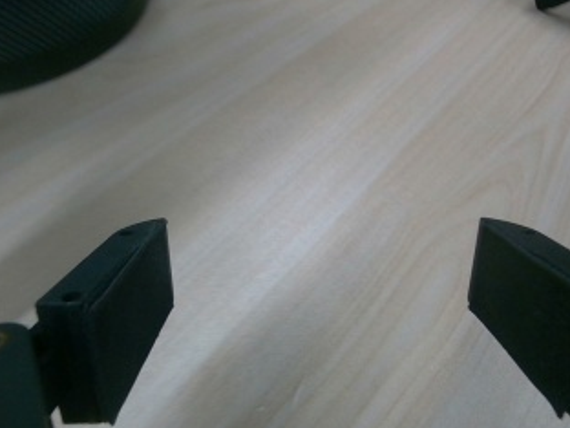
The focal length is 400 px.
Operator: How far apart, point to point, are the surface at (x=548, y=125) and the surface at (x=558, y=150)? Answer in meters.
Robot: Roughly 0.019 m.
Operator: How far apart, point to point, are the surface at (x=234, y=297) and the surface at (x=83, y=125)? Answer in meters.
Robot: Roughly 0.112 m.
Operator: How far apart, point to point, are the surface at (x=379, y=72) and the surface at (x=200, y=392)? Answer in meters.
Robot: Roughly 0.190 m.
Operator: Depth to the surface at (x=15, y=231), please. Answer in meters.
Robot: Roughly 0.156 m.
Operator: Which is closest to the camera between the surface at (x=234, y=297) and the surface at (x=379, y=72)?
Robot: The surface at (x=234, y=297).
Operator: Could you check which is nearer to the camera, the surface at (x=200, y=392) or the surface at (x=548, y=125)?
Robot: The surface at (x=200, y=392).
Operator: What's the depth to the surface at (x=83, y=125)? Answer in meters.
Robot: Roughly 0.188 m.
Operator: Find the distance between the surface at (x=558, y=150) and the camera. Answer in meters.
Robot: Roughly 0.207 m.
